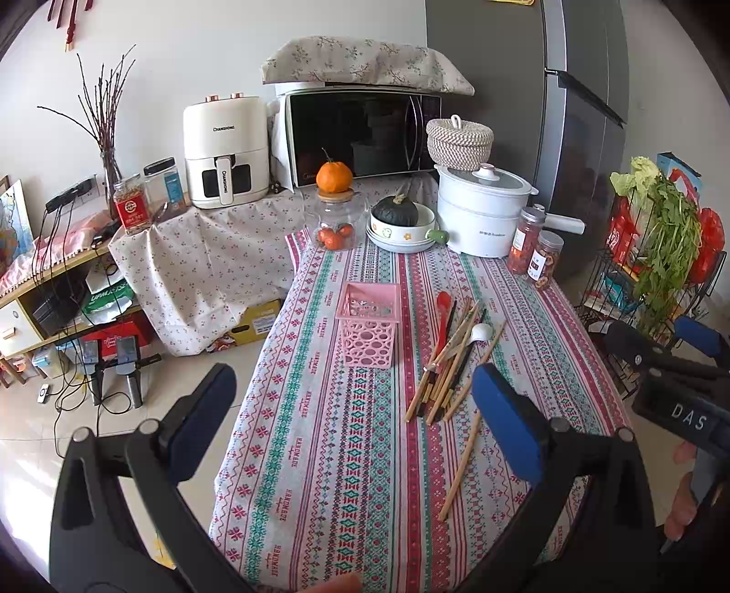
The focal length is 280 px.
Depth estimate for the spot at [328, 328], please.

The range from the camera to the spot at [328, 328] is 44.8 centimetres.

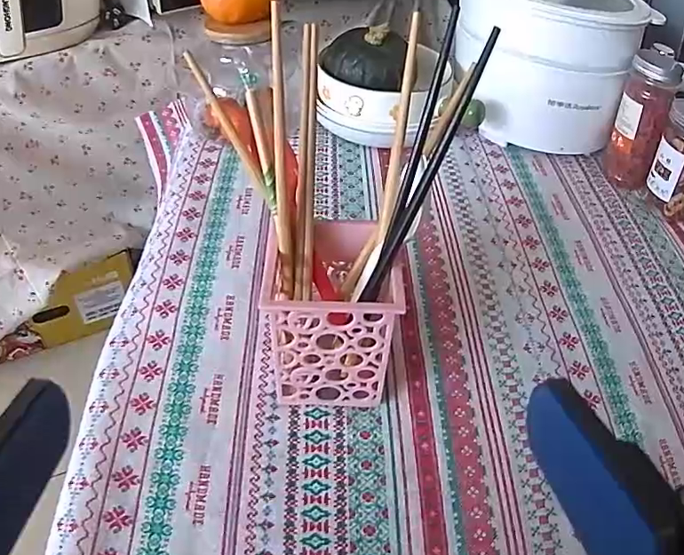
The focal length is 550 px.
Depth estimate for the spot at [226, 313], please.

The range from the camera to the spot at [226, 313] is 40.0 centimetres.

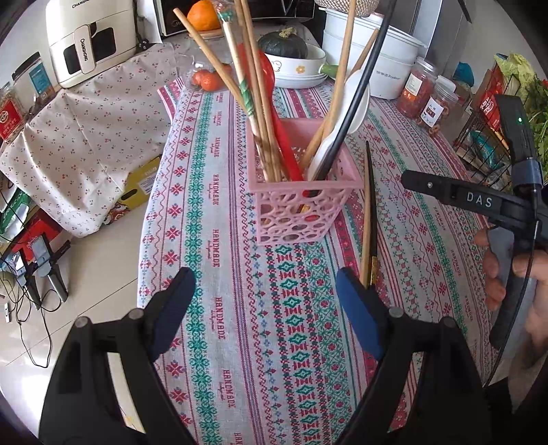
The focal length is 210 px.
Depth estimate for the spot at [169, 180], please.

The range from the camera to the spot at [169, 180] is 24.2 centimetres.

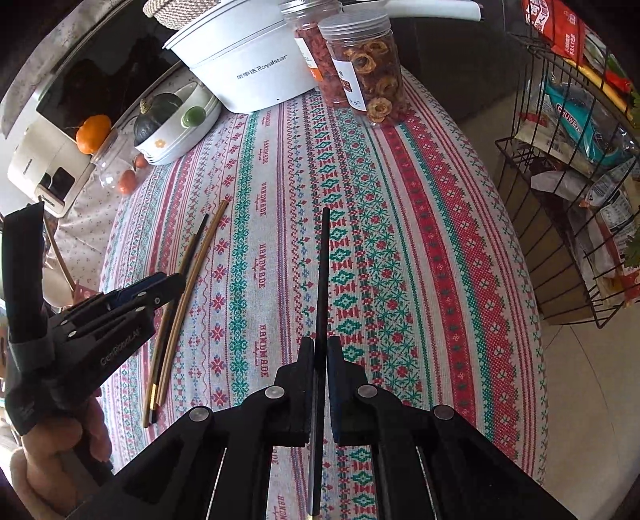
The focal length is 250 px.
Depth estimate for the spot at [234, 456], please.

The range from the camera to the spot at [234, 456] is 4.5 centimetres.

